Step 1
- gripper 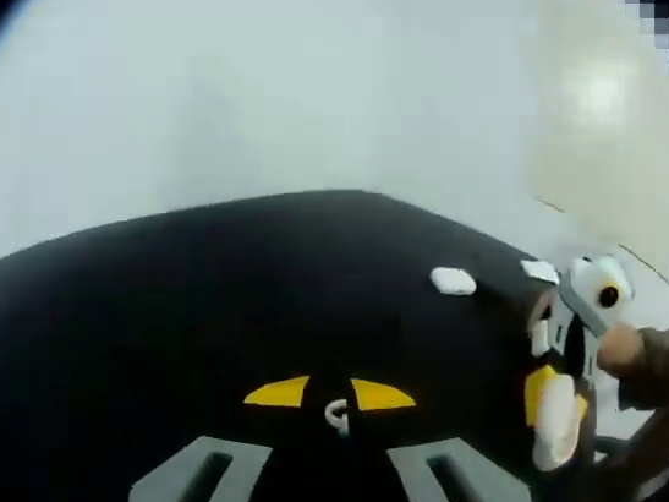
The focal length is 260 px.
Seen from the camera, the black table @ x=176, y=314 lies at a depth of 0.186 meters.
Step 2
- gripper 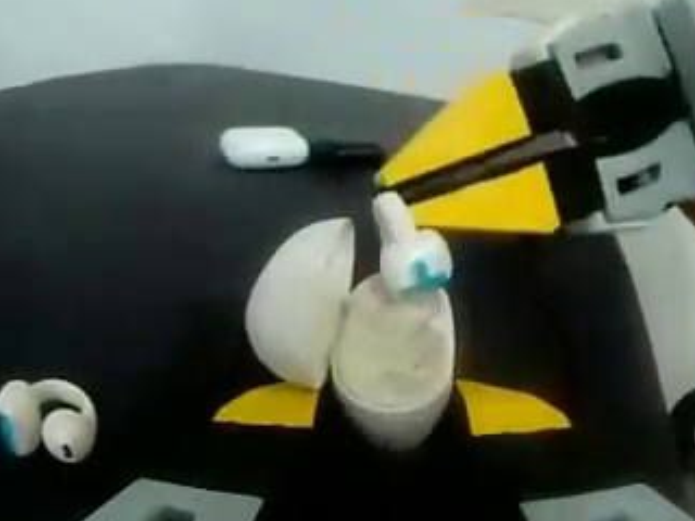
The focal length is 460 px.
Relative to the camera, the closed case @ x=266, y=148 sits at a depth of 0.291 meters.
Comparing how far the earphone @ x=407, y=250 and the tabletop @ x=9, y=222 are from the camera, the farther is the tabletop.
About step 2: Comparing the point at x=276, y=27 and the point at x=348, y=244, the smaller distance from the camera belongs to the point at x=348, y=244.
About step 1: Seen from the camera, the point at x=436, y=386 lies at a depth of 0.163 meters.
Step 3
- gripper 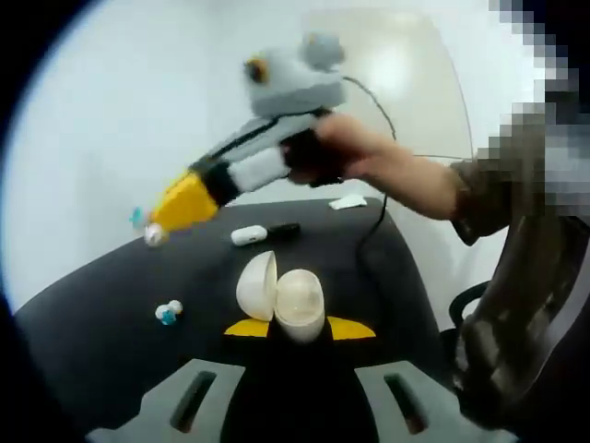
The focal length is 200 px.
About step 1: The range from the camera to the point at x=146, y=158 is 0.349 meters.
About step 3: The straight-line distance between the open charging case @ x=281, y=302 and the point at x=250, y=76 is 0.151 meters.
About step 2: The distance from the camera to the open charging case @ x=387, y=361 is 0.106 meters.
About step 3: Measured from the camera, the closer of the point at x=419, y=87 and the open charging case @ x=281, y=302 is the open charging case @ x=281, y=302.
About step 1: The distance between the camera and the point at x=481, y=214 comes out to 0.629 meters.
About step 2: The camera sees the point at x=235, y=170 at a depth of 0.294 meters.
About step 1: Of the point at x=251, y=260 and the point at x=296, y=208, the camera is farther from the point at x=296, y=208.
